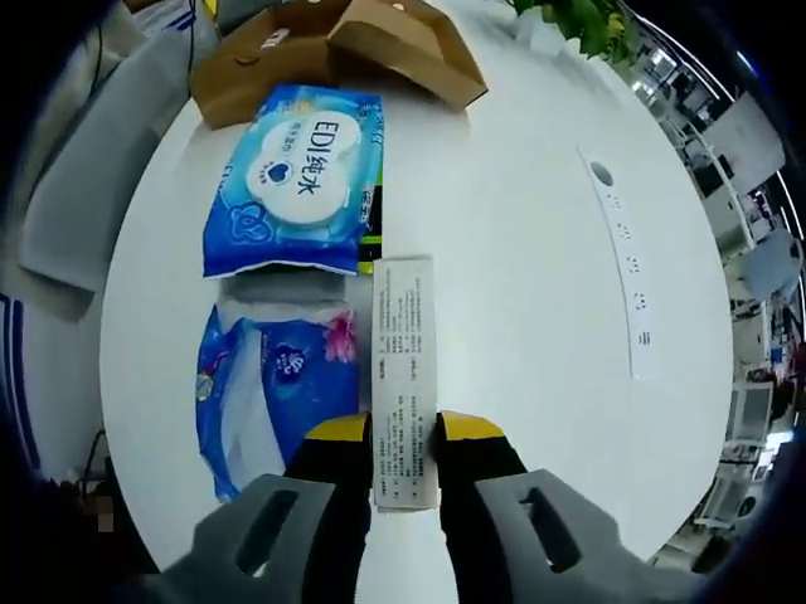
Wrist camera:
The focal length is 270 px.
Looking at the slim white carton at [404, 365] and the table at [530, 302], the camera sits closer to the slim white carton.
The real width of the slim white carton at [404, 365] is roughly 3 centimetres.
